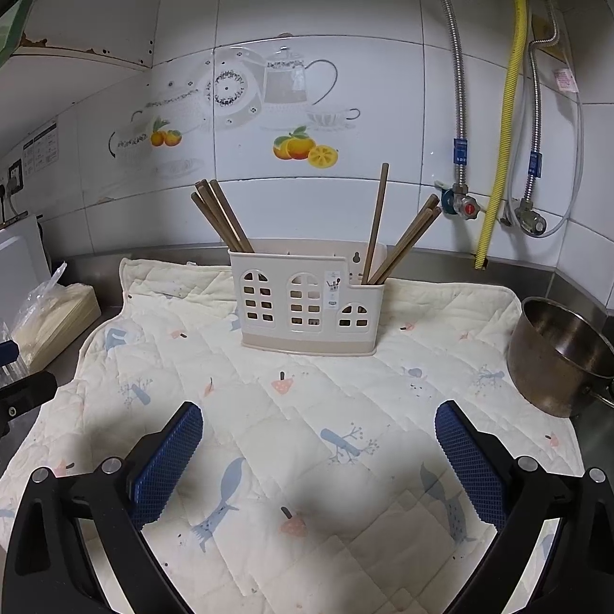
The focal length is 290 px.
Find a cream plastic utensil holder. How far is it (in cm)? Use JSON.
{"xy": [302, 298], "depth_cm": 35.8}
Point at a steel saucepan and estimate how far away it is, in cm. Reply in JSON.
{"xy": [561, 363], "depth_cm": 24.7}
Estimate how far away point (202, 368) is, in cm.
37.1
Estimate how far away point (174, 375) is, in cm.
35.7
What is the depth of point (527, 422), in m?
0.277
